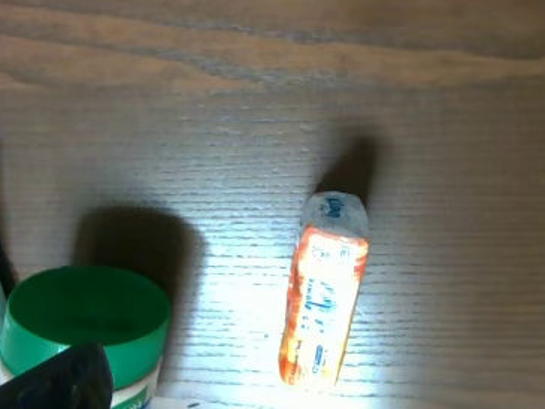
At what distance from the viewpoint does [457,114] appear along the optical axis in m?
0.21

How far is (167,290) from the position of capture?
0.860ft

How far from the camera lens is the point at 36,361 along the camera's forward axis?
20.4 centimetres

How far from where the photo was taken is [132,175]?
246mm

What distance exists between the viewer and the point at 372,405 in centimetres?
26.6

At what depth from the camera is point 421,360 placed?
254mm

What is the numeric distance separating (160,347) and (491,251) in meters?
0.17

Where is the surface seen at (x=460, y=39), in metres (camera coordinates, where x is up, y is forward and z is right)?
(0.073, 0.204, 0.083)

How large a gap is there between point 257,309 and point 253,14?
0.477 ft

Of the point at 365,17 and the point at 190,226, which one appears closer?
the point at 365,17

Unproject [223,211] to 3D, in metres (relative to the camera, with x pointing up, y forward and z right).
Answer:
(-0.003, 0.245, -0.023)

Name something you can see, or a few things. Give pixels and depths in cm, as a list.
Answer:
- orange packet (323, 303): 19.1 cm
- green-lidded jar (87, 327): 21.3 cm

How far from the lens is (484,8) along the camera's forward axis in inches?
7.82

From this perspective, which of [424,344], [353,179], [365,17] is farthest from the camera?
[424,344]

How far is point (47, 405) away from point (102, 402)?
1.8cm

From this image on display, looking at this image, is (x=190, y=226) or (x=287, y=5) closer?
(x=287, y=5)

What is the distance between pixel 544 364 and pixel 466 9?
18.9 cm

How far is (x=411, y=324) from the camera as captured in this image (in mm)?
248
